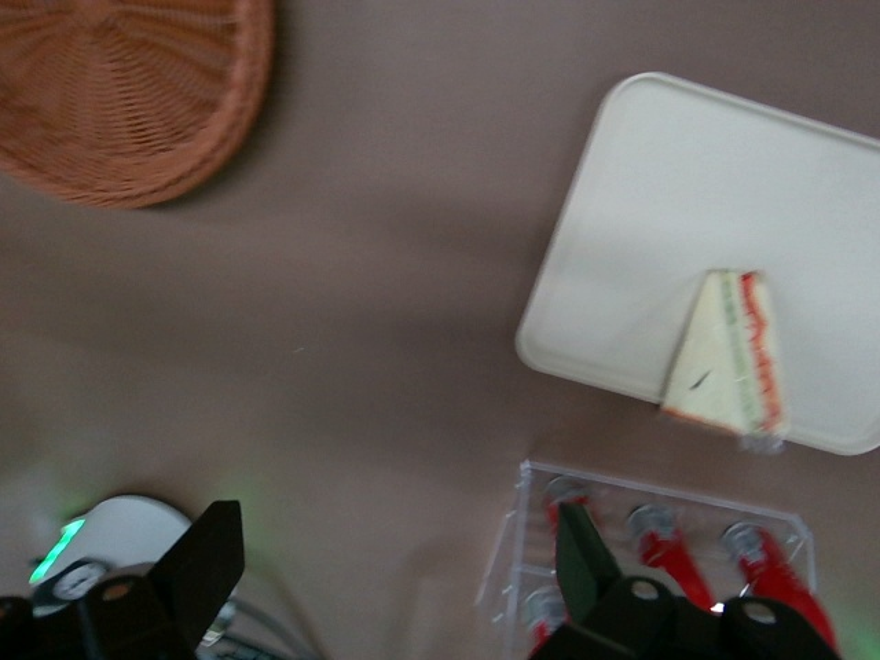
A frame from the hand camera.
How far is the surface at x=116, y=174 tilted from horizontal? approximately 63 deg
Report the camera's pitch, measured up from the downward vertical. approximately 26 deg
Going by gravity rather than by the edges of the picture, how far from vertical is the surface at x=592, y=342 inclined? approximately 90 deg
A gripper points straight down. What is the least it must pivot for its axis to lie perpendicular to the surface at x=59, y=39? approximately 2 deg
